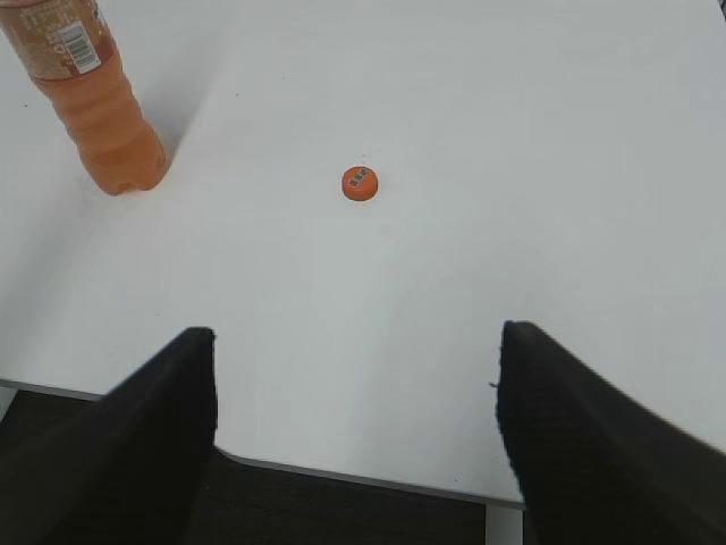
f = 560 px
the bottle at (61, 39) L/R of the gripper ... left
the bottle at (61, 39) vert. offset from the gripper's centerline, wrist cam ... 5 centimetres up
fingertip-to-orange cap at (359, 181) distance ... 34 centimetres
